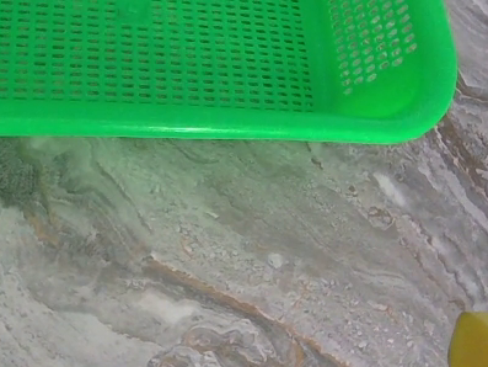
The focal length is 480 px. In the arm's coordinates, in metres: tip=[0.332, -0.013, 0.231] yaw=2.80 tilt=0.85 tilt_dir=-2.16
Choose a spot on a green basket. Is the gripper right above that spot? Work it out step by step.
Green basket: pixel (257, 0)
Spot straight below the gripper: (108, 344)
Gap right in the picture: about 0.098 m
Gap up in the picture: about 0.260 m
Picture right, in the arm's axes = (cos(yaw), sin(yaw)) = (cos(2.80), sin(2.80)) = (-0.942, 0.335)
Picture up, in the arm's axes = (-sin(yaw), cos(yaw)) = (-0.335, -0.942)
Move = gap right * picture right + gap up * picture up = 0.098 * (-0.942, 0.335) + 0.260 * (-0.335, -0.942) = (-0.179, -0.212) m
Target = tip + move = (0.332, -0.013) + (-0.179, -0.212) = (0.153, -0.225) m
Distance to move = sqrt((-0.179)^2 + (-0.212)^2) = 0.277 m
Lined up (within 0.02 m)? 0.277 >= 0.02, so no
